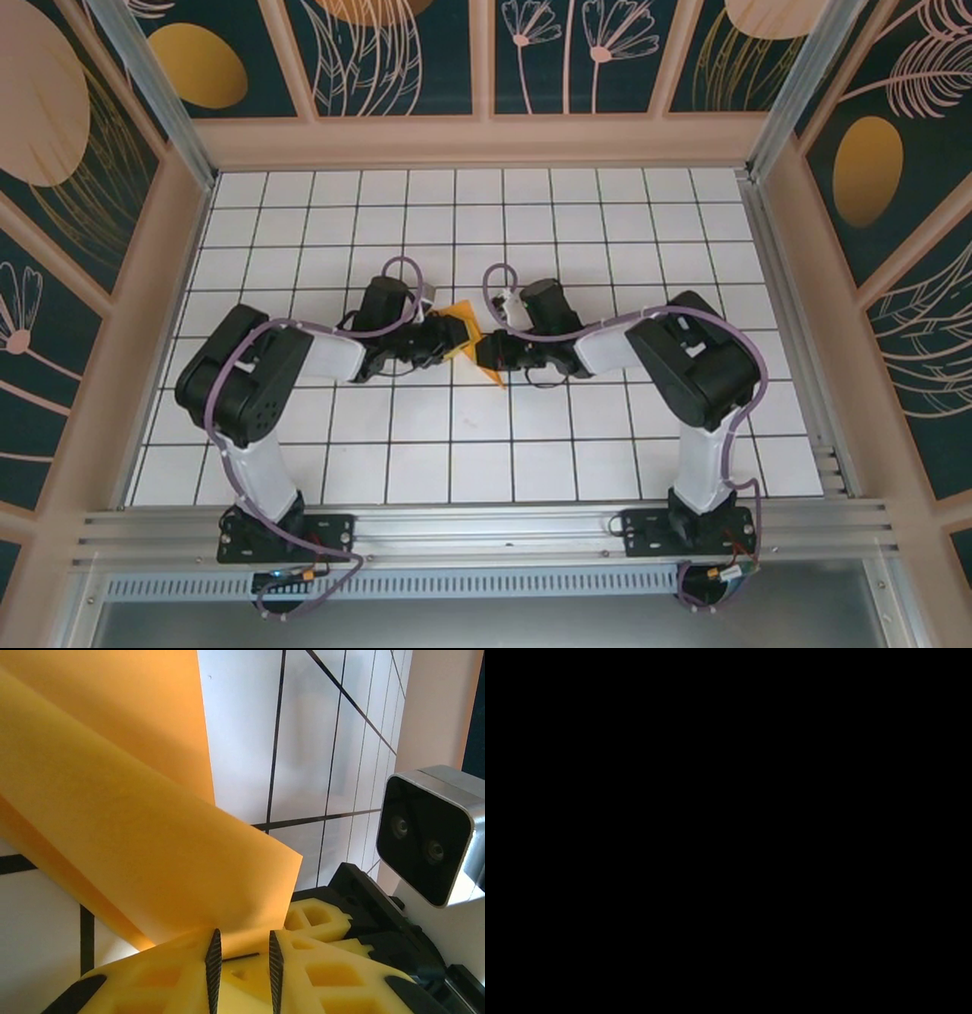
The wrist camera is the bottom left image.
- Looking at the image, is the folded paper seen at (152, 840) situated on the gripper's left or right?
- left
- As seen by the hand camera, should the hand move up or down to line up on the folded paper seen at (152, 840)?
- up
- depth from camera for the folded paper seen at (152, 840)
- 79 mm
